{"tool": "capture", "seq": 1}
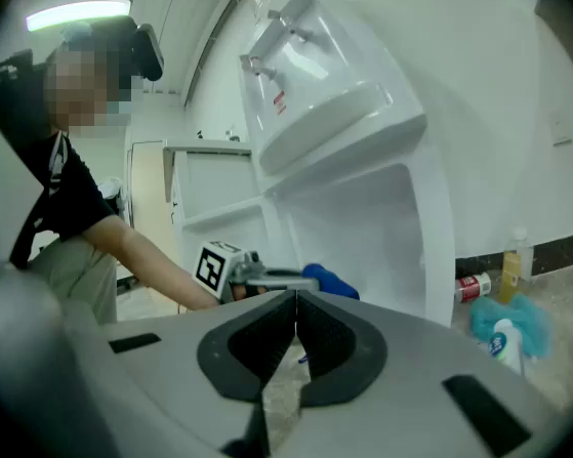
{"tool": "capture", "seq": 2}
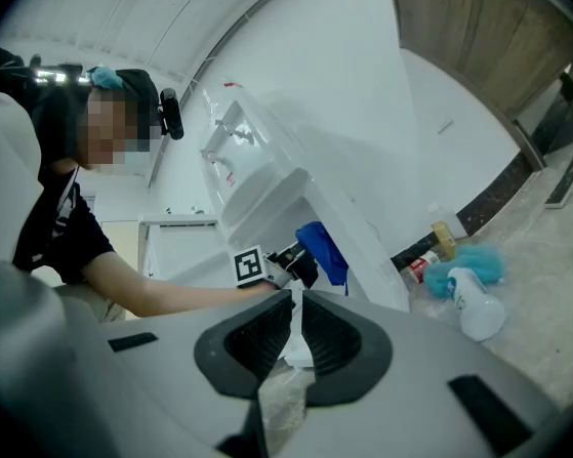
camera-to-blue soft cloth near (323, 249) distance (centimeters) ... 29.4
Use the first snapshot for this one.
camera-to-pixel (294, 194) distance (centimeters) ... 30.1
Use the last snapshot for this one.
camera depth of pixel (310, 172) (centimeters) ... 30.3
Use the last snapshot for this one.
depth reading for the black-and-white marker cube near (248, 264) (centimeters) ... 28.5
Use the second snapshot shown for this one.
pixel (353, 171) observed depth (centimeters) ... 54.1
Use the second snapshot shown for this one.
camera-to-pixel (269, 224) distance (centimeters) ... 38.9
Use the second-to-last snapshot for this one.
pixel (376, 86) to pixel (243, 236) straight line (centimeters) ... 38.0
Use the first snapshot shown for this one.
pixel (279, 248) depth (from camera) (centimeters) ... 33.4
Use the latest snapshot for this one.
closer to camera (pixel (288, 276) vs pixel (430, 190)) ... pixel (288, 276)
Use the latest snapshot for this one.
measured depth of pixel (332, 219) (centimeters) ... 28.3
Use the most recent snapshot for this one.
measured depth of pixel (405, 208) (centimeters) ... 44.6
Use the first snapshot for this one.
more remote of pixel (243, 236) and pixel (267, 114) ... pixel (243, 236)
